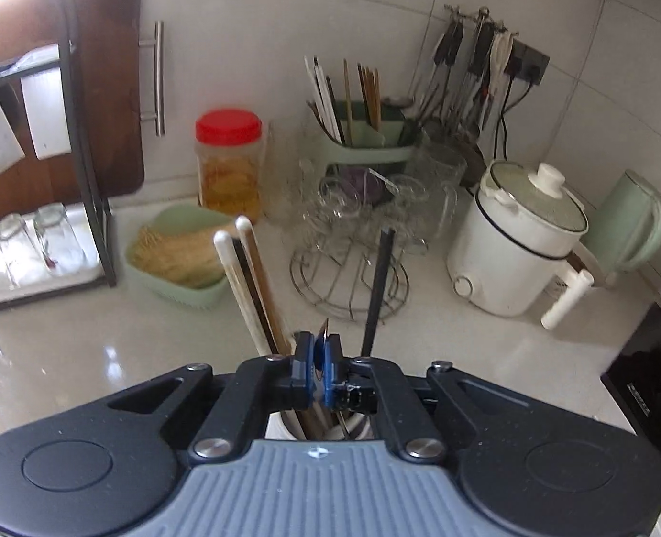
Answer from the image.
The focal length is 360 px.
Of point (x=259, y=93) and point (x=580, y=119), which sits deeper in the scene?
Point (x=580, y=119).
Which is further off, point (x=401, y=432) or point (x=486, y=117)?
Point (x=486, y=117).
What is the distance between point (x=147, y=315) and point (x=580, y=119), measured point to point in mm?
1173 mm.
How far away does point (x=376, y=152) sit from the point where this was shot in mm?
515 mm.
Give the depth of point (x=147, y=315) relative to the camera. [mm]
395 mm.
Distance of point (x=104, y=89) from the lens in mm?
335 mm.
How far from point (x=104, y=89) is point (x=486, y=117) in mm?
617 mm.
